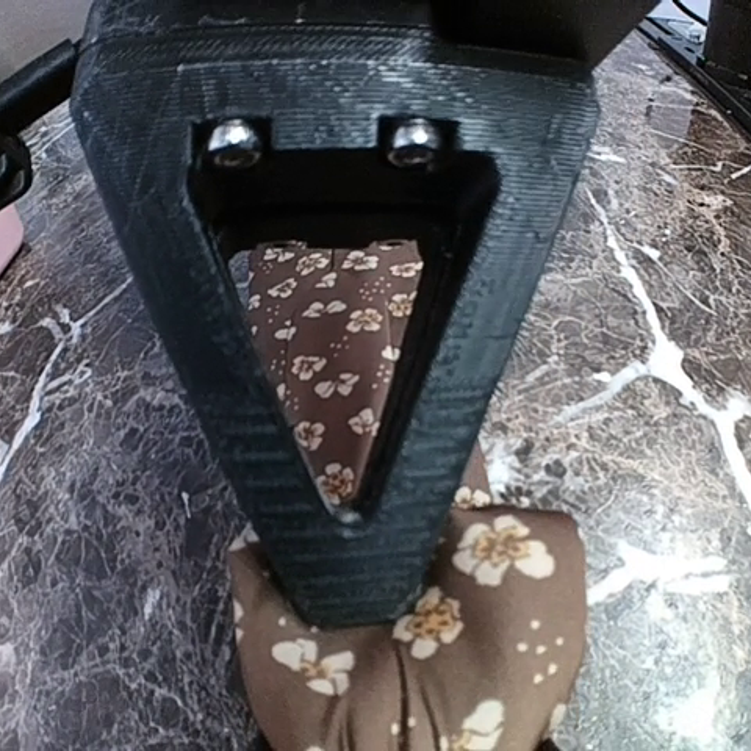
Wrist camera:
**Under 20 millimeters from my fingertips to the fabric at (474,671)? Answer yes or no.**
No

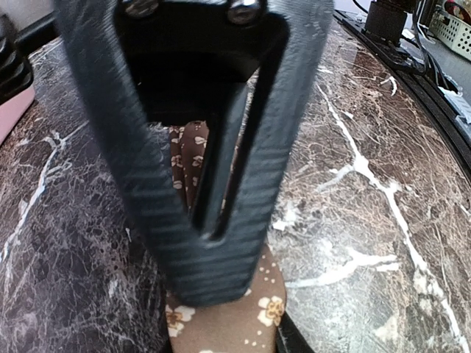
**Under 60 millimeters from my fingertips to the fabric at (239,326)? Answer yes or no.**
Yes

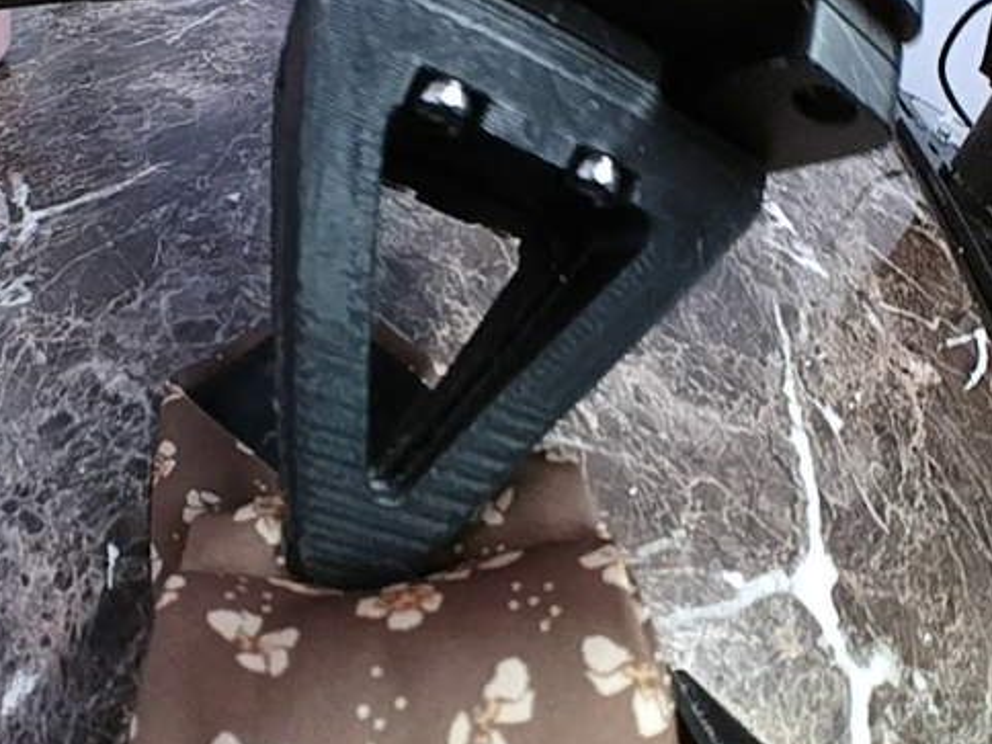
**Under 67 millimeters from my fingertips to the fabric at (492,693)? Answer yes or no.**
Yes

